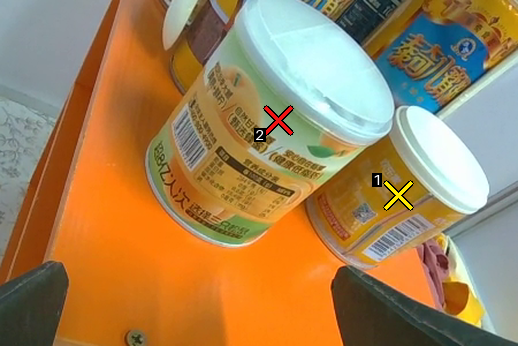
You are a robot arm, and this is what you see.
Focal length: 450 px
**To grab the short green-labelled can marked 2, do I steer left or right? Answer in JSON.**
{"estimate": "right"}

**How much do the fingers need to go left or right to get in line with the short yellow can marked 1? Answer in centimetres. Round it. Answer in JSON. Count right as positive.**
{"right_cm": 10}

